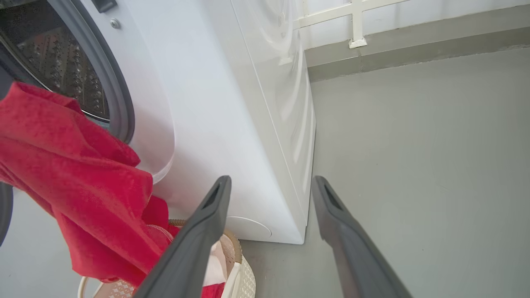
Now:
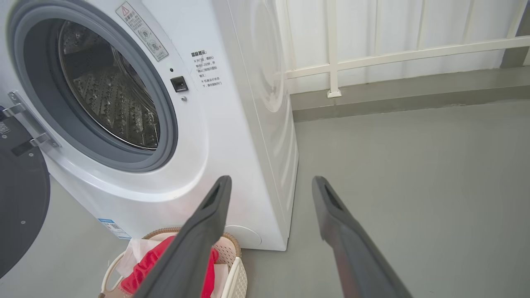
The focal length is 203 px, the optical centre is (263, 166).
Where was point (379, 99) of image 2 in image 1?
[417, 44]
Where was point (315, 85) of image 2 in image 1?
[333, 36]
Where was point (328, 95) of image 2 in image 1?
[351, 45]
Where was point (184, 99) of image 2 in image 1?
[115, 25]
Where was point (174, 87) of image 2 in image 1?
[95, 4]
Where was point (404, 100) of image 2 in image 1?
[449, 43]
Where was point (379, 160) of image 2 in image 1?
[421, 121]
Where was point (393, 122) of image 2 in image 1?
[435, 73]
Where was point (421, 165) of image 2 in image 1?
[478, 126]
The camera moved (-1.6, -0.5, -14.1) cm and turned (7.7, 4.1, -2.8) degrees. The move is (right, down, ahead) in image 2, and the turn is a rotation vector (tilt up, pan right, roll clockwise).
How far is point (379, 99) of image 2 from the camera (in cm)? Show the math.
In image 1: (417, 44)
Lens distortion: too large to triangulate
Depth ~ 101.7 cm
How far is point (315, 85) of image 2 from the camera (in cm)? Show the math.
In image 1: (333, 36)
Lens distortion: small
With the camera's turn undone = (333, 36) rotated by (-7.7, -4.1, 2.8) degrees = (318, 77)
Parallax in y = 77 - 85 = -8 px, too small to triangulate
Depth ~ 126.6 cm
